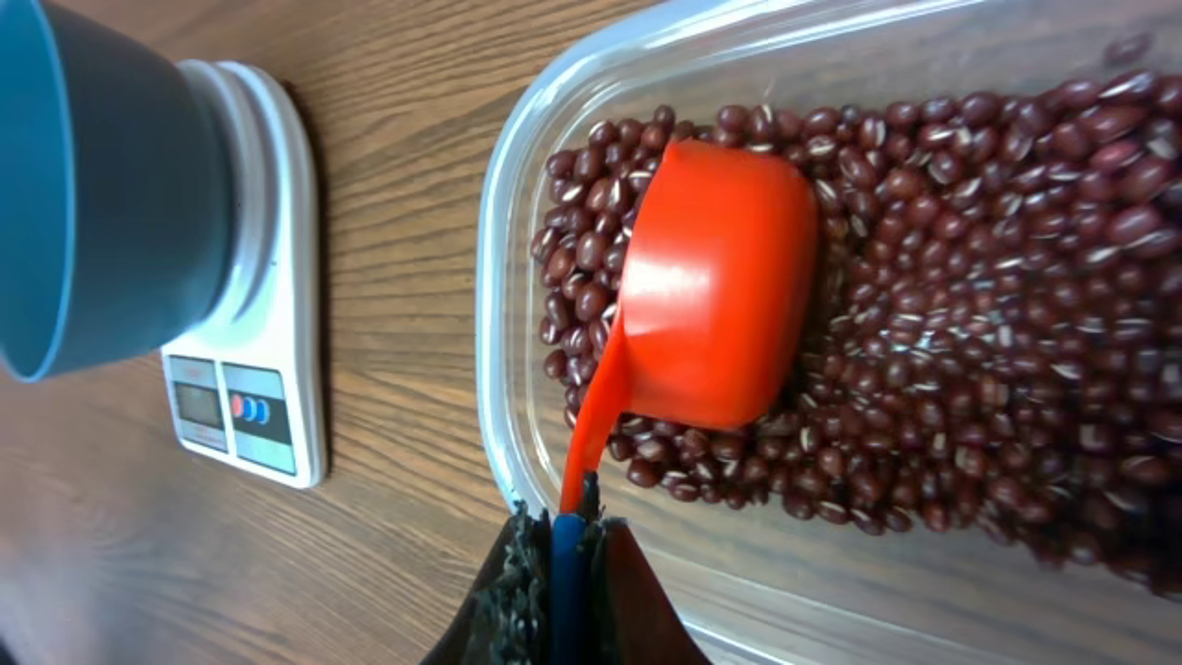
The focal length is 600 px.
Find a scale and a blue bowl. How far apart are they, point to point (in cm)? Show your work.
Scale: pixel (244, 361), depth ~ 31.3 cm
Blue bowl: pixel (117, 193), depth ~ 22.3 cm
Offset in the image plane ~ 6.8 cm
Depth offset = 31.3 - 22.3 = 9.0 cm
Straight-line distance = sqrt(offset in the image plane**2 + depth offset**2) = sqrt(6.8**2 + 9.0**2) = 11.3 cm
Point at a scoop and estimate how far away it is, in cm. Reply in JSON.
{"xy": [715, 285], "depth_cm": 11.6}
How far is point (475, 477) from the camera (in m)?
0.246
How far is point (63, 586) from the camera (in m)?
0.591
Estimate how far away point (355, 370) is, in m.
0.292
